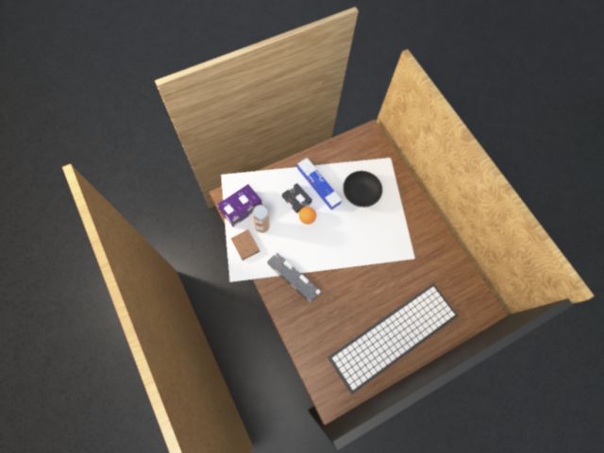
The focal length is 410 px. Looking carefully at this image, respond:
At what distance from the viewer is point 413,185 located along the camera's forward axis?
151.4 cm

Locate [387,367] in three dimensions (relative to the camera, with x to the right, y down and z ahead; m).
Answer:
(0.267, 0.441, 1.274)

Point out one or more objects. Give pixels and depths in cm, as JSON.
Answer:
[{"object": "keyboard", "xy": [392, 338], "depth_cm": 130.5}, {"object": "can", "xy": [260, 218], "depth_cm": 129.6}, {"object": "box", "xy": [293, 277], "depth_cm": 133.3}]

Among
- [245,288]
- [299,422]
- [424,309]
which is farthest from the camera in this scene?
[245,288]

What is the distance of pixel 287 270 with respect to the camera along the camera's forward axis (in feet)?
4.399

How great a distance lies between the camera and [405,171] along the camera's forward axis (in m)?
1.533

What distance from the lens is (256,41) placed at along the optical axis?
2.574m

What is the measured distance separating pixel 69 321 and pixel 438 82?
244.0 cm

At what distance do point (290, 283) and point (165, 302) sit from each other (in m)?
0.431

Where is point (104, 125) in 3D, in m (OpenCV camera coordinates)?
(-1.120, -0.569, 2.311)

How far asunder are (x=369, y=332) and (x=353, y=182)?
0.536 meters

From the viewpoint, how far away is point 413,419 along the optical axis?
186.1 centimetres

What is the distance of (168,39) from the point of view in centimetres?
254.6

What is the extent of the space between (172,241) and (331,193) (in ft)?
3.376

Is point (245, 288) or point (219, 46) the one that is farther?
point (219, 46)

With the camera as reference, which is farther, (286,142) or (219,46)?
(219,46)

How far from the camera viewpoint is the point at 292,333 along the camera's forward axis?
1.309 metres

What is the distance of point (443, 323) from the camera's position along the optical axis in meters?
1.327
